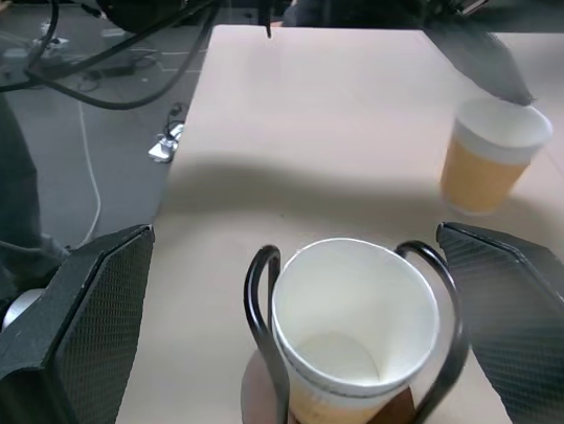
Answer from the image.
Question: what depth is the spot at (411, 197) at
Roughly is fine.
Answer: 15 inches

Question: What's the as-the-crow-flies distance from the spot at (556, 270) to the spot at (411, 197)? Roughly is fine.
Answer: 13 inches

Question: How far away does the spot at (181, 9) sit from the point where this was shot? Roughly is fine.
Answer: 12 inches

Question: The spot at (520, 151) is how far from the camera? Roughly is fine.
Answer: 13 inches

Question: Give an estimate of the distance between the spot at (105, 0) and the spot at (267, 205). Roughly is fine.
Answer: 8 inches

Question: How far away from the viewer does the spot at (267, 205) sit? Roughly is fine.
Answer: 15 inches

Question: For this image, determine the depth of the spot at (105, 0). Roughly is fine.
Answer: 12 inches

